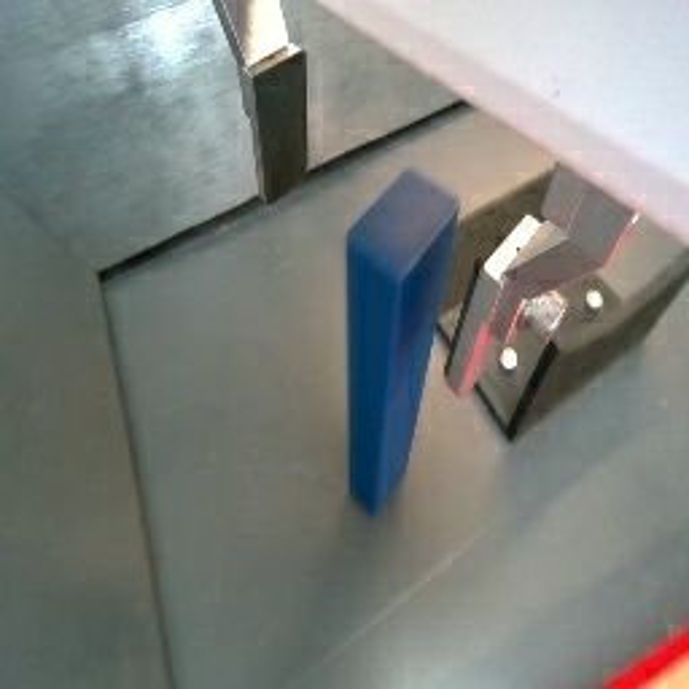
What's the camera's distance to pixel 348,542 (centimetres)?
23.3cm

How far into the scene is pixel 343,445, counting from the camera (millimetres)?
258mm

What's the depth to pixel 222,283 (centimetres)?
31.9cm

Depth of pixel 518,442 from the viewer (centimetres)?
25.6cm

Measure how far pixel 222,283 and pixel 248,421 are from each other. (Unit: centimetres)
9.3cm

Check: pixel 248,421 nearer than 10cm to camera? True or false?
False

